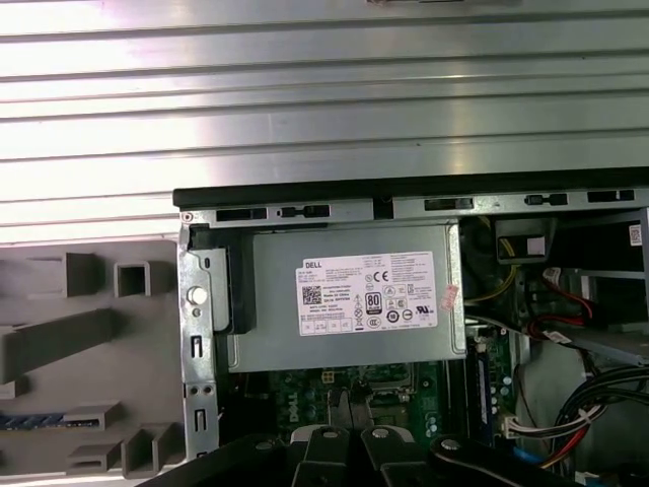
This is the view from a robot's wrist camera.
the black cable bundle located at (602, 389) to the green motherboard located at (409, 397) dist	15 centimetres.
